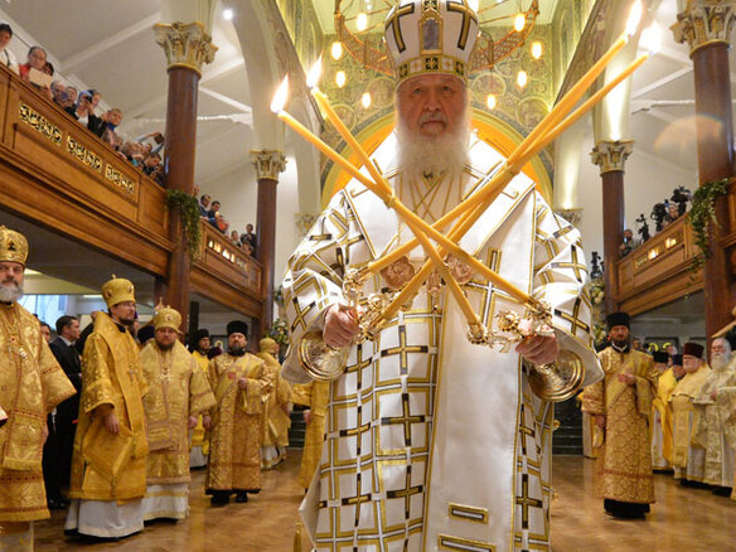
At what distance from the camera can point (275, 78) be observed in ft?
50.1

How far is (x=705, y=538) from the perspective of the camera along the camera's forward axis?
5.83 m

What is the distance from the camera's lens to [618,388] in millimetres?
7197

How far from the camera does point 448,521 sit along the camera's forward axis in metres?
1.74

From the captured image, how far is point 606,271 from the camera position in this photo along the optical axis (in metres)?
14.5

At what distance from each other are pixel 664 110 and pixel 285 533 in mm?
18118

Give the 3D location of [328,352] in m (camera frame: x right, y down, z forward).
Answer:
(-0.12, 0.24, 1.92)

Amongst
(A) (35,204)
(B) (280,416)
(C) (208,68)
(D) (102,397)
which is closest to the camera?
(D) (102,397)

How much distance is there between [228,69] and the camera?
18.4m

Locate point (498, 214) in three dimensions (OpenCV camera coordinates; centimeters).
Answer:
(41, -19, 201)

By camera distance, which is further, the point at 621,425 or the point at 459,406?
the point at 621,425

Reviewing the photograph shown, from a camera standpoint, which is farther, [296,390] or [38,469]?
[296,390]

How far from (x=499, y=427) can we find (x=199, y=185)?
69.6 feet

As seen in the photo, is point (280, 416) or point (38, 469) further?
point (280, 416)

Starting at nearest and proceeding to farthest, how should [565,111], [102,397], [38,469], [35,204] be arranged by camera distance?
[565,111] < [38,469] < [102,397] < [35,204]

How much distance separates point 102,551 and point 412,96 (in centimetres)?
476

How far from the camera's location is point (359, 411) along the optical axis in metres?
1.87

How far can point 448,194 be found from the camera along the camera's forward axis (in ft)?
7.10

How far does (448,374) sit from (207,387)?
6285 mm

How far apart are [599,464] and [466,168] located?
655cm

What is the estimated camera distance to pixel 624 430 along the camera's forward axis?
6.94 metres

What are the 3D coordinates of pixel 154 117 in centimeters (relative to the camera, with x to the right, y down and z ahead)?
(-602, -439, 1817)

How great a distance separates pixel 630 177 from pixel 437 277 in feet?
67.6
